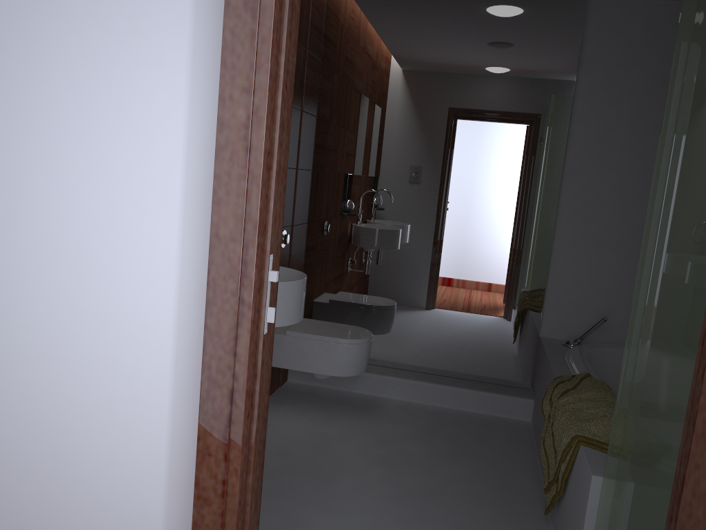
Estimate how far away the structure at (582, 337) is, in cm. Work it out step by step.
Edges: (565, 346), (607, 319)
True size ≈ 27.1 cm
Size in the image = √((607 - 565)² + (346 - 319)²) = 50 px
Focal length ≈ 610 px
Distance from the camera = focal length × true size / size in the image = 610 × 27.1 / 50 = 330.6 cm
